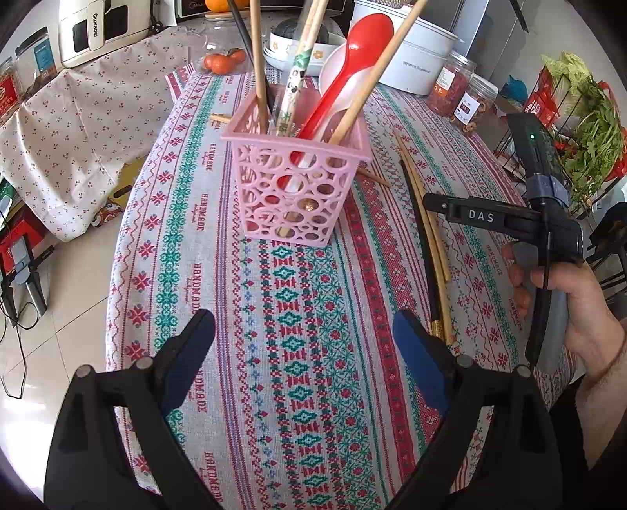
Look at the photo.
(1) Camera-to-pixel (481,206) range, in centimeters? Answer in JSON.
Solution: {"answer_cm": 14.5}
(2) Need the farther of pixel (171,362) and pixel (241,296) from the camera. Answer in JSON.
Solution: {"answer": "pixel (241,296)"}
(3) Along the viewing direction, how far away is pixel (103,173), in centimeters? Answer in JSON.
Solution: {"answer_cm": 38.2}
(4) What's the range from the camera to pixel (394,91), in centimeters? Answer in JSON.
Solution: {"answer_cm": 39.2}
